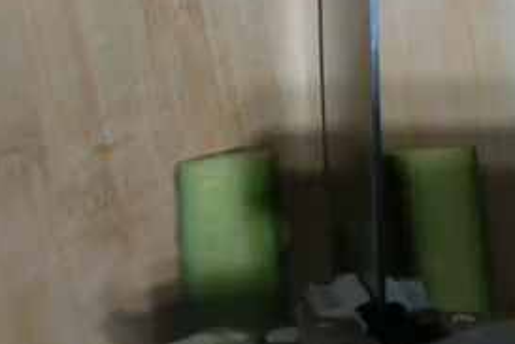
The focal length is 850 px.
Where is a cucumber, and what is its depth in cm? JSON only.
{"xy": [231, 248], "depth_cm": 26.7}
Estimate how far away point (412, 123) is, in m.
0.279
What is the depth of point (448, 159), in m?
0.267
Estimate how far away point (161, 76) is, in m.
0.280
